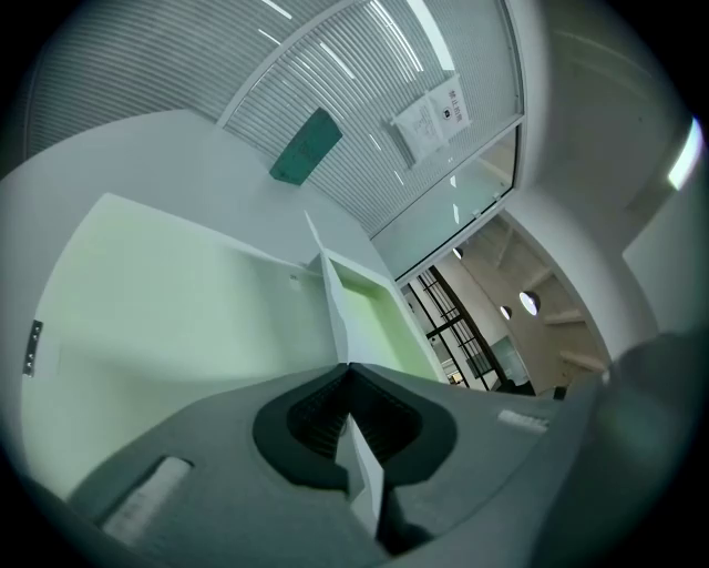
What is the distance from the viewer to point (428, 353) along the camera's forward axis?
29.0cm

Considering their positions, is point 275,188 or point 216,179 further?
point 275,188

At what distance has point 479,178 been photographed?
111.5 cm

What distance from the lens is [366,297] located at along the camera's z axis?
1.182 feet

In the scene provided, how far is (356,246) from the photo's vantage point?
1.949 ft

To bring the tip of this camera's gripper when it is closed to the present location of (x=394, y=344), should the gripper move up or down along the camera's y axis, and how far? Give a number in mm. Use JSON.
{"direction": "down", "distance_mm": 73}

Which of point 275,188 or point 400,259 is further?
point 400,259

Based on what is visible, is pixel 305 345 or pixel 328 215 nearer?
pixel 305 345

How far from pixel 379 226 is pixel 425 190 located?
39.4 centimetres

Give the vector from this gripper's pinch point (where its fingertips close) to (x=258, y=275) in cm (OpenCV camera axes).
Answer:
(-11.6, -6.1, 7.0)

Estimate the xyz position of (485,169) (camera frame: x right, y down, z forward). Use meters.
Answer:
(1.149, -0.972, 1.042)

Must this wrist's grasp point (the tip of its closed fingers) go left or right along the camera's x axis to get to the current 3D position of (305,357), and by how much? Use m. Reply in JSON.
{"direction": "left", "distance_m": 0.057}

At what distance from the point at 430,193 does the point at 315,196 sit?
2.609ft

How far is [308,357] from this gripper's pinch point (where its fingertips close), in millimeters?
83

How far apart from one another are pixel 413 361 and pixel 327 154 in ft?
2.662

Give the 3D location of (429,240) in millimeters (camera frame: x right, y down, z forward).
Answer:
(804, -438, 1620)

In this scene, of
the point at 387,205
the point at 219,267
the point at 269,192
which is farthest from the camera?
the point at 387,205

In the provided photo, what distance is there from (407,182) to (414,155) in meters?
0.164

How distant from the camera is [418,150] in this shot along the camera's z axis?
2.317 feet

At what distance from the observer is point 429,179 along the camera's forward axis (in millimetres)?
889

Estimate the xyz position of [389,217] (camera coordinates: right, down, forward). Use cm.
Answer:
(25.1, -43.0, 106.2)

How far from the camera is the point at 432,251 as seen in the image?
1750 mm

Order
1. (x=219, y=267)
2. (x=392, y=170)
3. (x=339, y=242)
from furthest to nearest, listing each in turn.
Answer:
1. (x=392, y=170)
2. (x=339, y=242)
3. (x=219, y=267)

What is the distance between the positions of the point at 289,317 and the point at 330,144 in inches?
22.89

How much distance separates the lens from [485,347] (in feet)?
4.513

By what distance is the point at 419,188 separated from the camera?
93.1cm

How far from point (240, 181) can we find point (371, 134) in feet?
2.083
